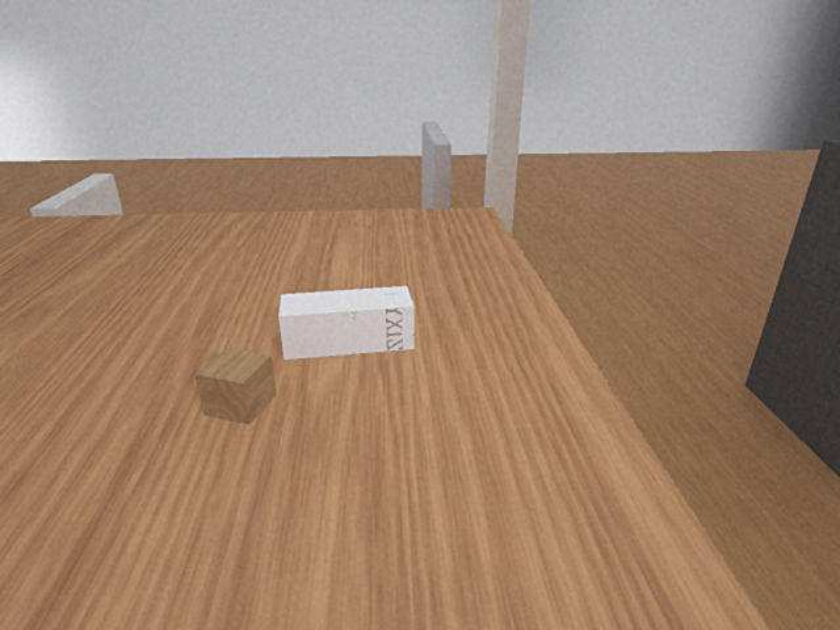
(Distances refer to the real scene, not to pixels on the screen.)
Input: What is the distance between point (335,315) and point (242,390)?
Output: about 104 mm
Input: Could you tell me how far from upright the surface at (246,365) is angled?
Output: about 89°
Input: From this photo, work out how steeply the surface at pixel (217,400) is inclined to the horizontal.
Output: about 90°
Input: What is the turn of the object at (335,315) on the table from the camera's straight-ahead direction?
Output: about 80°
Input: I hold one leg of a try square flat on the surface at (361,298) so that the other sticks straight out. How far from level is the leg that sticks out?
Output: about 90°
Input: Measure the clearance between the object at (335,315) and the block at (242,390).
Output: about 46 mm
